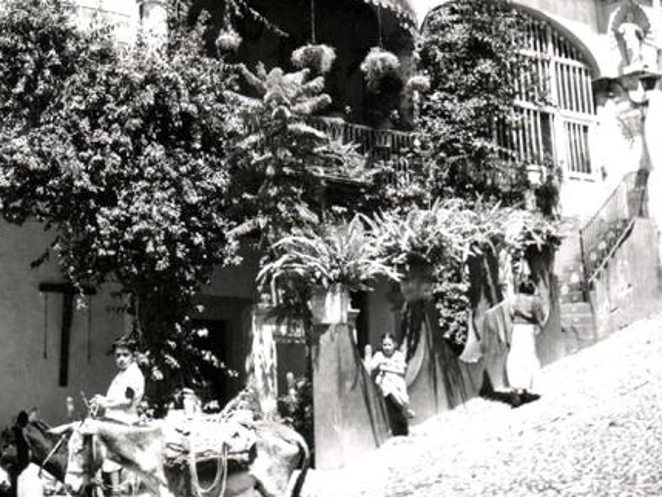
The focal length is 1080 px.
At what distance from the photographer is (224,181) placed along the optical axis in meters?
16.0

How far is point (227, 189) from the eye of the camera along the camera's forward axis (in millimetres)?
16470

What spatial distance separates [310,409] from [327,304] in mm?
1483

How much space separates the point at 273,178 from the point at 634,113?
9996mm

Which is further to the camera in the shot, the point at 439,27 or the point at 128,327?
the point at 439,27

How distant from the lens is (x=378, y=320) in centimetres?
1975

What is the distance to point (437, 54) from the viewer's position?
20.9 meters

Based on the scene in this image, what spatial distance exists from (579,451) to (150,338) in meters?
6.65

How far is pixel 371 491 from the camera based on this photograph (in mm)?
12277

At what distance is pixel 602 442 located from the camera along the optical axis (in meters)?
11.6

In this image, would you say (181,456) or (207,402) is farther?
(207,402)

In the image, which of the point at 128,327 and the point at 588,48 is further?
the point at 588,48

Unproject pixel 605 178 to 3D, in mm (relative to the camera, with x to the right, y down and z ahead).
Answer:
(5886, -1506, 23088)

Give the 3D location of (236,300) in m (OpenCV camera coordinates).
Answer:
(-1.69, 0.92, 19.45)

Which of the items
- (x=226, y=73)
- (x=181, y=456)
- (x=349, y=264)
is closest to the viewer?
(x=181, y=456)

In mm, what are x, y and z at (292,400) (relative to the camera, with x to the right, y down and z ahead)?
(-541, 2130, 15313)

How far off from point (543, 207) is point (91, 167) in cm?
1012

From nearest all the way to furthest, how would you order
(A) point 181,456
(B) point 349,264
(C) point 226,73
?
1. (A) point 181,456
2. (B) point 349,264
3. (C) point 226,73

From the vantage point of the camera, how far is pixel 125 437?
8988 millimetres

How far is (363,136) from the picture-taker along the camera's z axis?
20449mm

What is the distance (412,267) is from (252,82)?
12.8 ft

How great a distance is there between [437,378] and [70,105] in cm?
655

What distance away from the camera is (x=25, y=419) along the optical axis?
1634 cm
